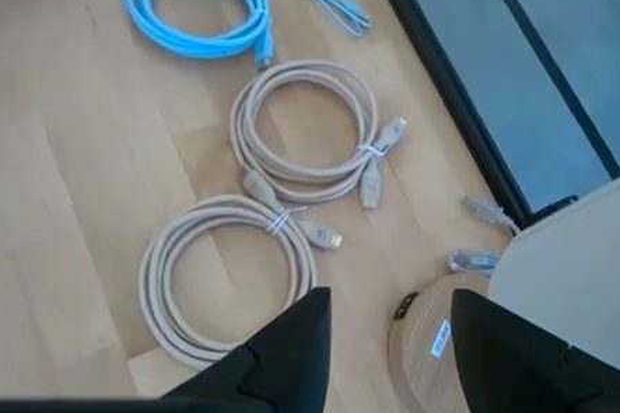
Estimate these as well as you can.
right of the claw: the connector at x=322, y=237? No.
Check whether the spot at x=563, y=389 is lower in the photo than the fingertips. Yes.
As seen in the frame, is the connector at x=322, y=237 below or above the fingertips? Above.
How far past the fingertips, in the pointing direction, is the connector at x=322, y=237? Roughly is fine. 29 cm.
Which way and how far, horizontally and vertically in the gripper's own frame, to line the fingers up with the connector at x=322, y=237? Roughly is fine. 4 cm left and 10 cm down.
